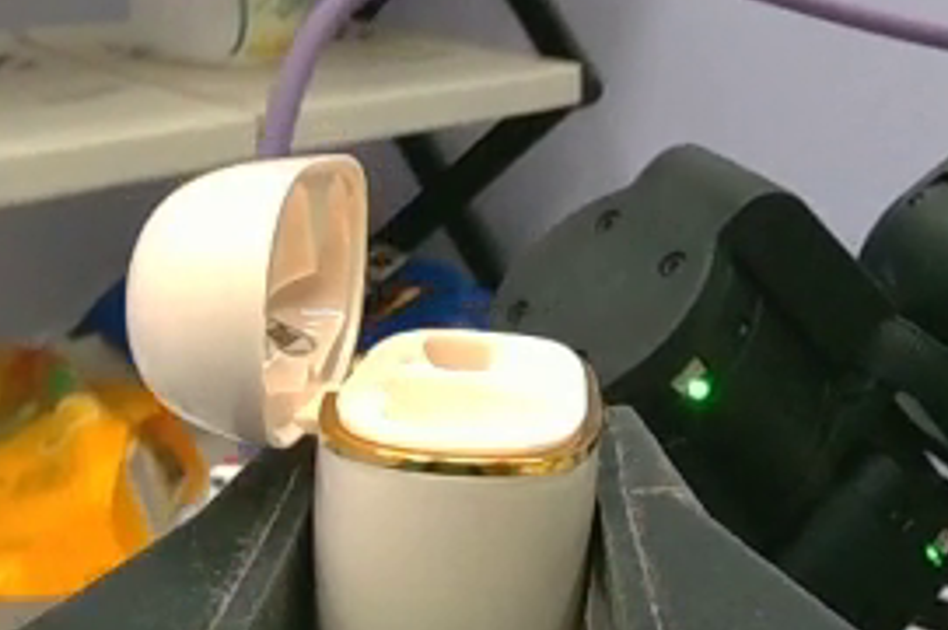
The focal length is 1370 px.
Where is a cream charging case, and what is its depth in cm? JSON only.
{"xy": [460, 435], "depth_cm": 10.8}
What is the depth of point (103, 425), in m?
0.613
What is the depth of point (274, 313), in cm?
12.7
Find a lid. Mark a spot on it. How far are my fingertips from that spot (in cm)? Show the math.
Where the fingertips would meet: pixel (468, 442), depth ~ 14.9 cm
Lid: pixel (250, 260), depth ~ 10.7 cm
Ahead = object depth - fingertip depth = 10.7 - 14.9 = -4.2 cm
Right of the fingertips ~ -1.5 cm
Down from the fingertips ~ -1.9 cm
Straight-line distance = sqrt(ahead**2 + right**2 + down**2) = sqrt((-4.2)**2 + (-1.5)**2 + (-1.9)**2) = 4.8 cm
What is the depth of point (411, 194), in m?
0.973
